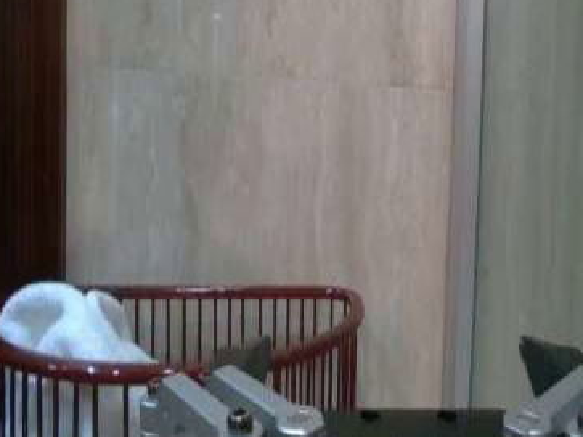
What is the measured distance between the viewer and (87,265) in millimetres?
718

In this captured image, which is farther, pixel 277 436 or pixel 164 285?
pixel 164 285

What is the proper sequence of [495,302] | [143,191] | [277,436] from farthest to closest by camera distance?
1. [143,191]
2. [495,302]
3. [277,436]

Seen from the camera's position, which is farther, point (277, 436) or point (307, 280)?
point (307, 280)

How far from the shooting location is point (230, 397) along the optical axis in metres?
0.162

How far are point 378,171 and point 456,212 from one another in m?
0.114

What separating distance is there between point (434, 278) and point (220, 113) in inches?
13.18

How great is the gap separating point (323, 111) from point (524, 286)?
0.308 m

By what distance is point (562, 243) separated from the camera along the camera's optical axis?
0.468 m

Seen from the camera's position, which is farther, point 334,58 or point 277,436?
point 334,58

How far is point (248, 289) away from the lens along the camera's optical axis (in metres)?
0.678

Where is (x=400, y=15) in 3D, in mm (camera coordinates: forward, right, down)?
(684, 150, -208)

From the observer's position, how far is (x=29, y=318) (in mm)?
549

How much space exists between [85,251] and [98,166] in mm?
84

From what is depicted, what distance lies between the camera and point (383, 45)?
688mm

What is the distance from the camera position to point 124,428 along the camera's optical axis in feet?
1.553

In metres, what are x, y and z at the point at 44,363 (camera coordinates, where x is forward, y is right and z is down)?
(0.470, -0.201, 0.089)

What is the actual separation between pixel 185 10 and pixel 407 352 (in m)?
0.455

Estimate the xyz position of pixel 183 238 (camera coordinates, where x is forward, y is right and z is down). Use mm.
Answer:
(712, -136, 18)

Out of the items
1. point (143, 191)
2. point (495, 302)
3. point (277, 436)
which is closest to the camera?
point (277, 436)

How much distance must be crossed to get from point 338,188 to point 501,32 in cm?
26.1

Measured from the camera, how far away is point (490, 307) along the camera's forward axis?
0.639m

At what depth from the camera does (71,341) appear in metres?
0.494
